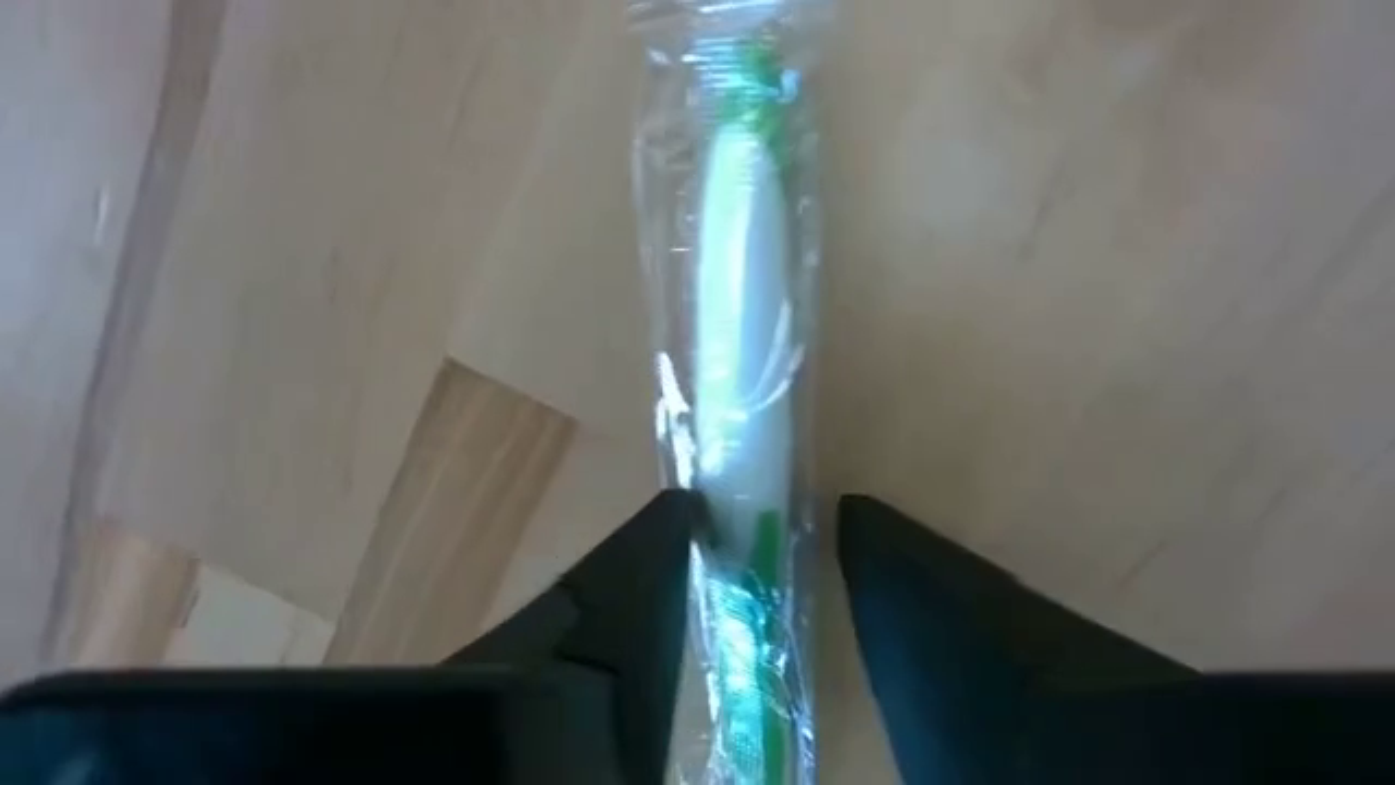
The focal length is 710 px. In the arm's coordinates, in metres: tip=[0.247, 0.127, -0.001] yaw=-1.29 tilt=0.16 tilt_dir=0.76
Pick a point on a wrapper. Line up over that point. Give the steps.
Wrapper: pixel (724, 127)
Spot straight below the gripper: (769, 522)
Gap right in the picture: about -0.007 m
Gap up in the picture: about 0.056 m
Picture right, in the arm's axes = (cos(yaw), sin(yaw)) = (cos(-1.29), sin(-1.29)) = (0.277, -0.961)
Picture up, in the arm's axes = (-sin(yaw), cos(yaw)) = (0.961, 0.277)
Move = gap right * picture right + gap up * picture up = -0.007 * (0.277, -0.961) + 0.056 * (0.961, 0.277) = (0.052, 0.022) m
Goal = tip + move = (0.247, 0.127) + (0.052, 0.022) = (0.299, 0.149) m
Distance to move = sqrt(0.052^2 + 0.022^2) = 0.056 m
Lined up to begin with (within 0.02 m)? 0.056 >= 0.02, so no
